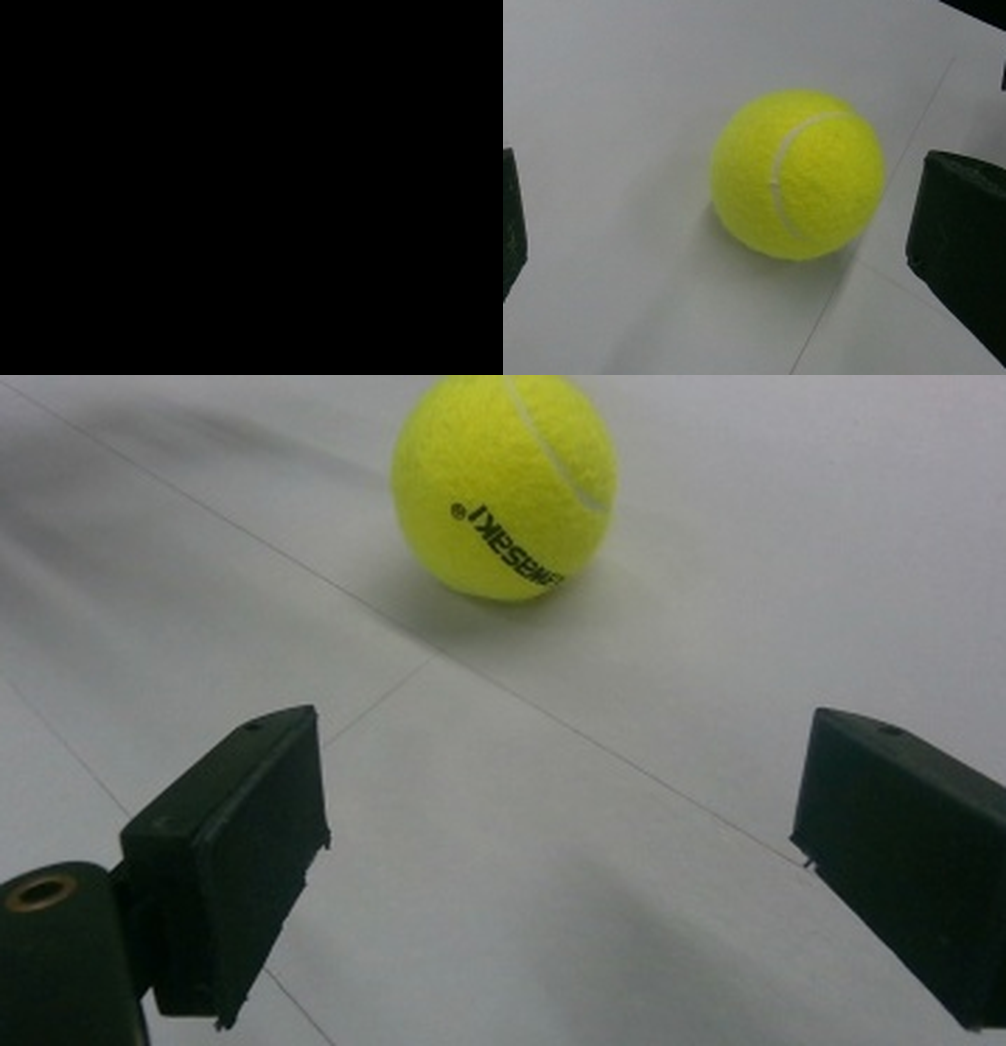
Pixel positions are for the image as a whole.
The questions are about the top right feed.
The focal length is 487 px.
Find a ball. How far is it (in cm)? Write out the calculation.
Location: (797, 175)
Opposite edges: (711, 175), (884, 175)
Size in pixels = 884 - 711 = 173 px
True size ~ 6.2 cm
Distance = focal length * true size / size in pixels = 487 * 6.2 / 173 = 17.5 cm
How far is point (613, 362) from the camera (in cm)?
17.4
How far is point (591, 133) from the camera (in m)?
0.230
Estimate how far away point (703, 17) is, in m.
0.296
